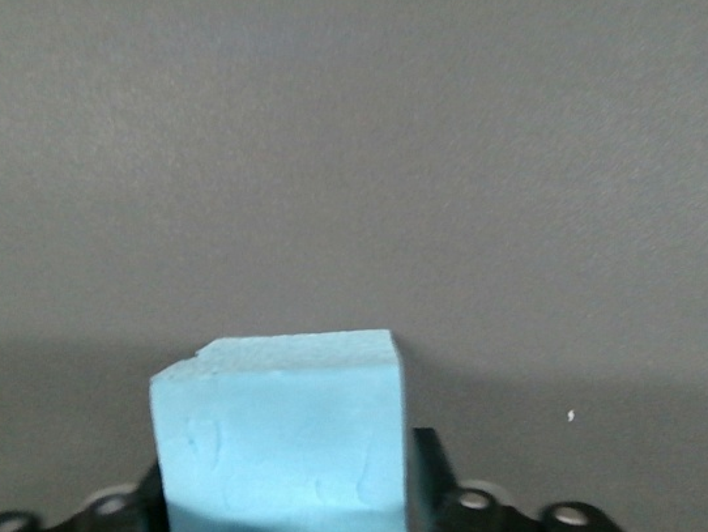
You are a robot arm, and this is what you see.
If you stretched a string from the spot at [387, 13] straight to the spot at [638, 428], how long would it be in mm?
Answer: Roughly 160 mm.
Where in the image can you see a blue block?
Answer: [282, 452]
